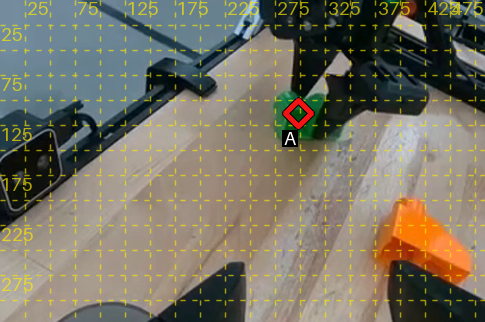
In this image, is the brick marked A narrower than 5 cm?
yes
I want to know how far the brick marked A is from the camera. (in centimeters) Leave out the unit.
39.0
